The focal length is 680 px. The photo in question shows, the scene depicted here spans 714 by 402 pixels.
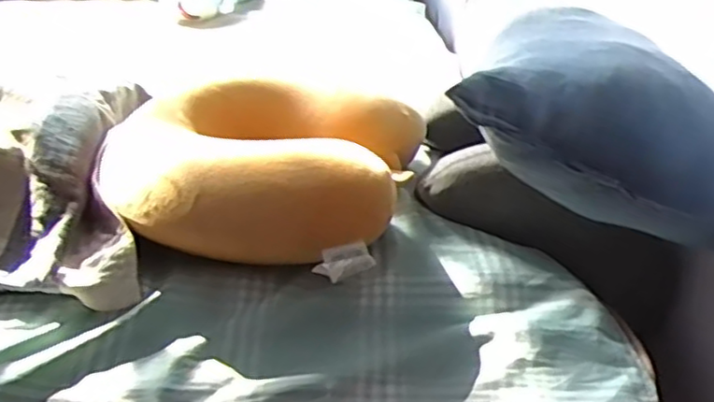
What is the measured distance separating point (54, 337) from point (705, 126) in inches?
18.70

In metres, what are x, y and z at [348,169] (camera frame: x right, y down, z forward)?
(-0.007, -0.024, 0.524)

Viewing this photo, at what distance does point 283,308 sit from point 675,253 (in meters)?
0.35

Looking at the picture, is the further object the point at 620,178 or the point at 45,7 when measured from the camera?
the point at 45,7

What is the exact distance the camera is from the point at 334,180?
524mm

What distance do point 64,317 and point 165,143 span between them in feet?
0.56

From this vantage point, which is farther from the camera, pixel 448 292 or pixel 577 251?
pixel 577 251

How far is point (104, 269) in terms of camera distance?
0.52 meters

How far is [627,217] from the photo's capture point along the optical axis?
486mm

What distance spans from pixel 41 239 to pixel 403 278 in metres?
0.28

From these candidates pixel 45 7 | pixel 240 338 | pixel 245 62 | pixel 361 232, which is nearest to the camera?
pixel 240 338

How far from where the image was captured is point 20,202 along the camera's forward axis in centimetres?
54.8

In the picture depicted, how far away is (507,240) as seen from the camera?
60.2 centimetres

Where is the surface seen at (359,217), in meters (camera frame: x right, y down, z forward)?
(0.002, 0.013, 0.560)

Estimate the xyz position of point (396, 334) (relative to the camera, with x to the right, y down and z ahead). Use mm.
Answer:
(29, 98, 503)

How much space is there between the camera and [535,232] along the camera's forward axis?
0.60 meters

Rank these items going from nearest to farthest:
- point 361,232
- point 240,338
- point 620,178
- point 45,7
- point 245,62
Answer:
point 620,178 < point 240,338 < point 361,232 < point 245,62 < point 45,7

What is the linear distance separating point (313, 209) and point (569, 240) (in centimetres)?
23.1

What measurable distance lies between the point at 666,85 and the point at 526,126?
0.361 feet

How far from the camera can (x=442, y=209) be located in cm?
59.8

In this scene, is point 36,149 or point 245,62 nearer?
point 36,149

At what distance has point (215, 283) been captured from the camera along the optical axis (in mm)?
534

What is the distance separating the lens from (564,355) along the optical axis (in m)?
0.49
